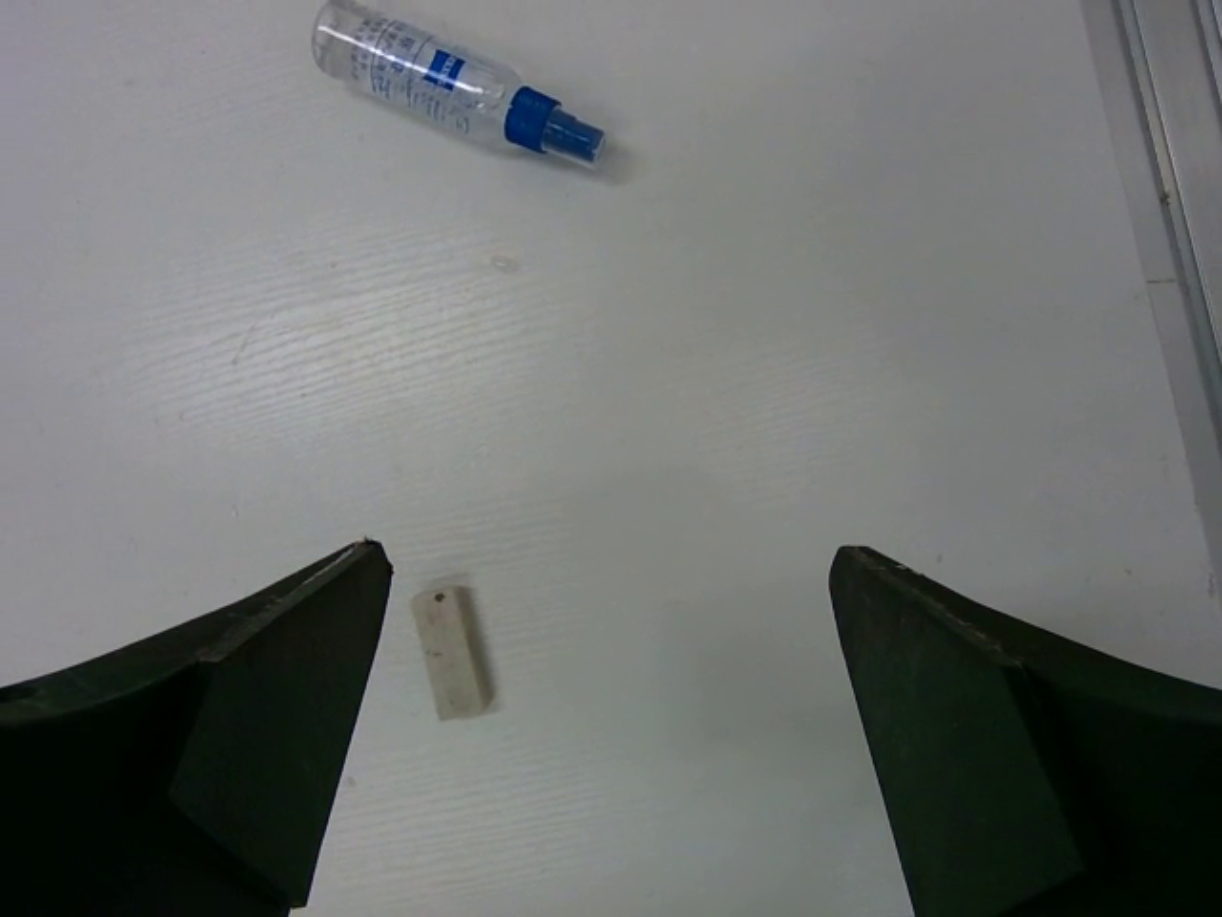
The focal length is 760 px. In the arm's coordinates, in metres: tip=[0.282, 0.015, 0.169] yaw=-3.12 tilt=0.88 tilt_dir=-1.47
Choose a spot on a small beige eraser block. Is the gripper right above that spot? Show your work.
Small beige eraser block: pixel (443, 610)
Where the gripper would land: (652, 514)
Offset right in the picture ~ -0.087 m
Offset up in the picture ~ -0.039 m
Picture right, in the arm's axes = (cos(yaw), sin(yaw)) = (cos(-3.12), sin(-3.12)) = (-1.000, -0.022)
Picture up, in the arm's axes = (-sin(yaw), cos(yaw)) = (0.022, -1.000)
Move = offset right * picture right + offset up * picture up = -0.087 * (-1.000, -0.022) + (-0.039) * (0.022, -1.000) = (0.086, 0.041) m
Target = tip + move = (0.282, 0.015) + (0.086, 0.041) = (0.368, 0.056) m
Length of the move = sqrt(0.086**2 + 0.041**2) = 0.095 m
Lined up (within 0.02 m)? 0.095 >= 0.02, so no
